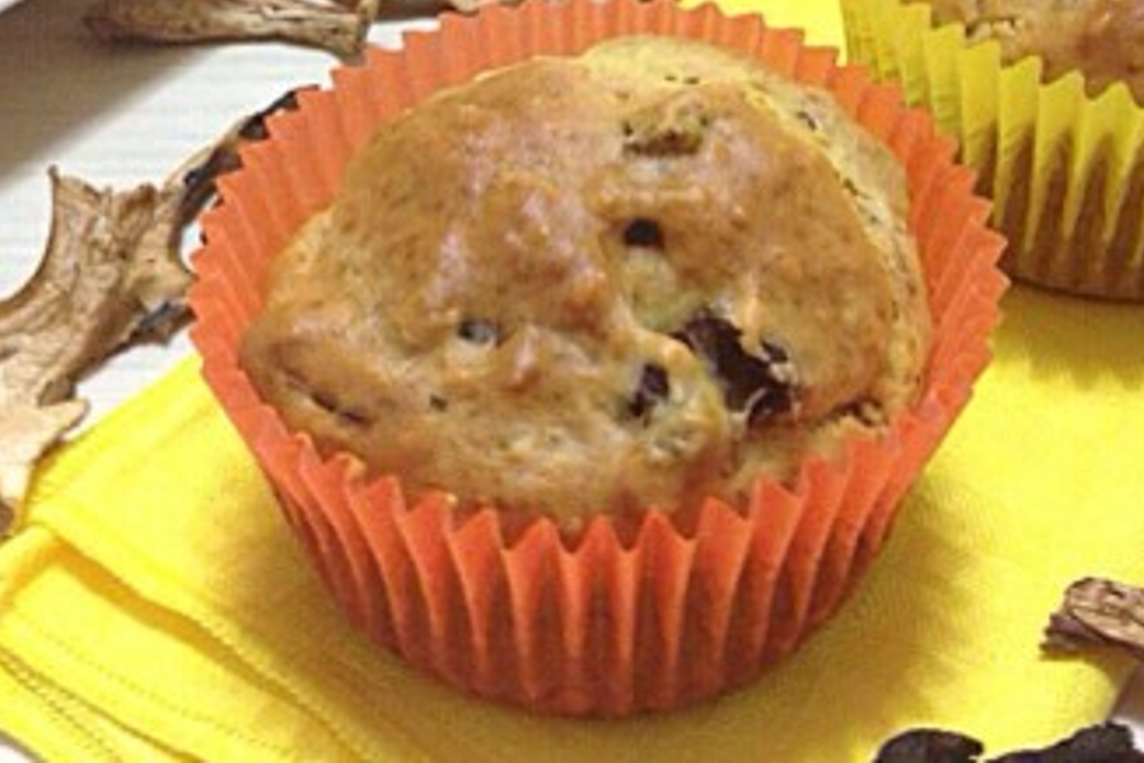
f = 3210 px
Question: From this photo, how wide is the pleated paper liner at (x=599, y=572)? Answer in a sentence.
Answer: It measures about 6.4 cm.

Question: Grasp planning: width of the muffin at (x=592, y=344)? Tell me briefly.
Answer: Maybe 7.0 cm.

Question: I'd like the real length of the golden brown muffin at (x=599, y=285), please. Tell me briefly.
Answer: Somewhere around 5.9 cm.

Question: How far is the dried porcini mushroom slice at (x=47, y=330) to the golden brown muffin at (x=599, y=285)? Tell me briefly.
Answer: Around 7.4 cm, point to point.

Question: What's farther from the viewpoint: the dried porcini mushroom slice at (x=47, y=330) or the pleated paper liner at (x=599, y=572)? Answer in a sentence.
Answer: The dried porcini mushroom slice is deeper.

